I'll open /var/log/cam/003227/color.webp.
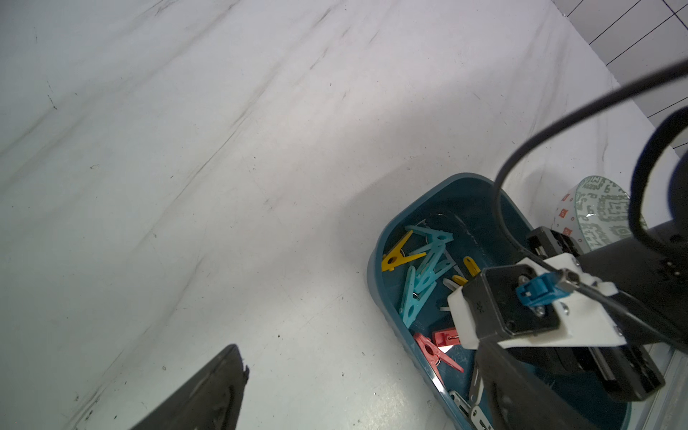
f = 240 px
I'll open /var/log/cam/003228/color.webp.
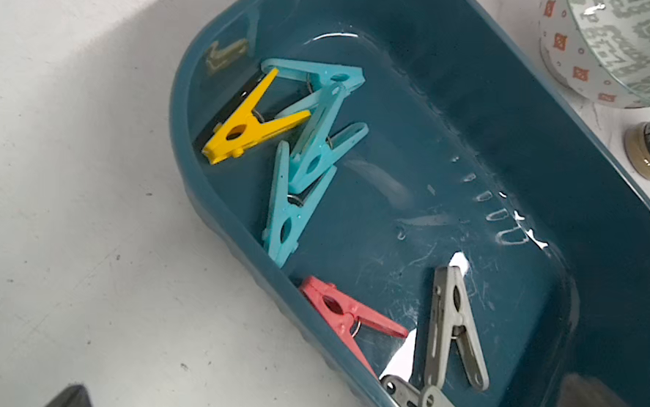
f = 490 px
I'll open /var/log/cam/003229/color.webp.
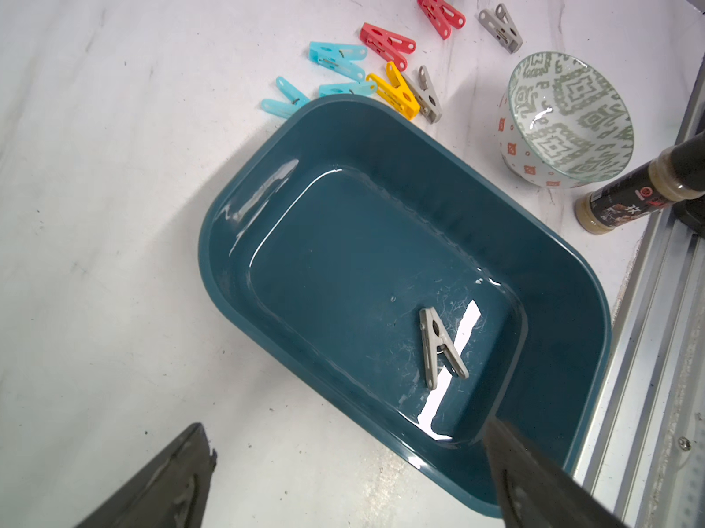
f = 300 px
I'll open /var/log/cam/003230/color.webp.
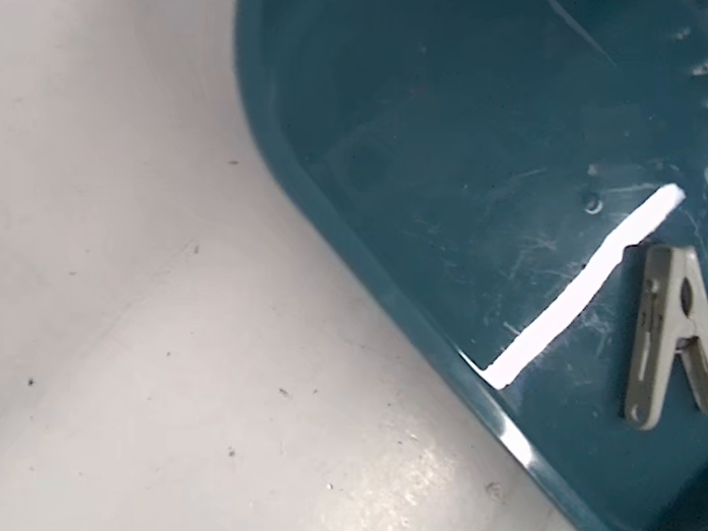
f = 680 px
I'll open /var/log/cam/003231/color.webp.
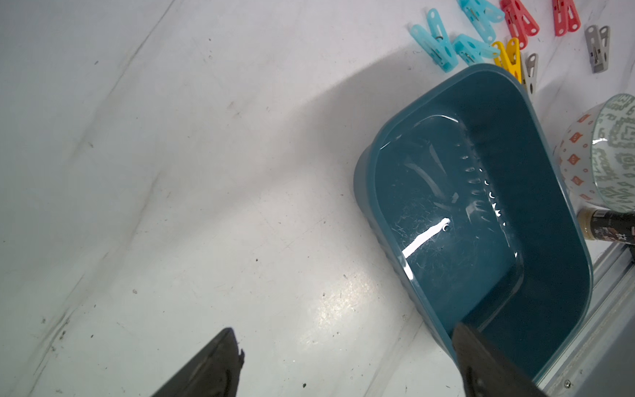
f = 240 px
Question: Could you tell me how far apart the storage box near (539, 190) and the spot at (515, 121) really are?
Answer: 66 millimeters

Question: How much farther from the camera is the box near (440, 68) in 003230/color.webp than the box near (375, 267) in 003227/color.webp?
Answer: 38 millimeters

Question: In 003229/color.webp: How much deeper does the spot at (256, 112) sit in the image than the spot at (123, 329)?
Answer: 60 millimeters

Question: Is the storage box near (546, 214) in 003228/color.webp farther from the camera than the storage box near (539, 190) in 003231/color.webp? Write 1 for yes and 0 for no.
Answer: 1

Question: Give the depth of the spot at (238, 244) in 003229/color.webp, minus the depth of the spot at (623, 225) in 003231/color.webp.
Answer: -49 millimeters

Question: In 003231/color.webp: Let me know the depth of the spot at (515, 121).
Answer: 194 millimeters

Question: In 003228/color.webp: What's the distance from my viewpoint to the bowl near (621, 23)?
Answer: 360 millimeters

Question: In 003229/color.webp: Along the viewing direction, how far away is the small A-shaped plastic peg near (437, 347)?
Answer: 229 millimeters

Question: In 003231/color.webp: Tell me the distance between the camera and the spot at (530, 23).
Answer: 256 millimeters

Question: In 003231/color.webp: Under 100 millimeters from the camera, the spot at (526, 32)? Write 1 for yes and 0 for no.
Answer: 0

